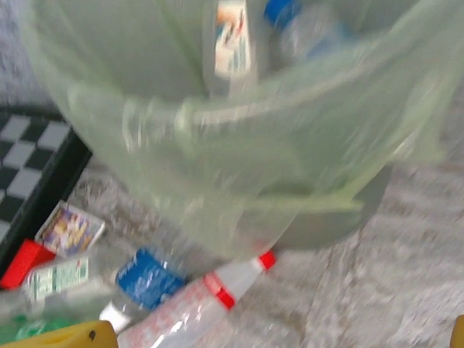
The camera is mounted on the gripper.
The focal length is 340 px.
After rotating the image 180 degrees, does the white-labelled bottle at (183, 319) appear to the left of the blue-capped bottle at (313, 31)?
No.
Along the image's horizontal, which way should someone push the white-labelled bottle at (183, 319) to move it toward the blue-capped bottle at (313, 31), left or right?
Right.
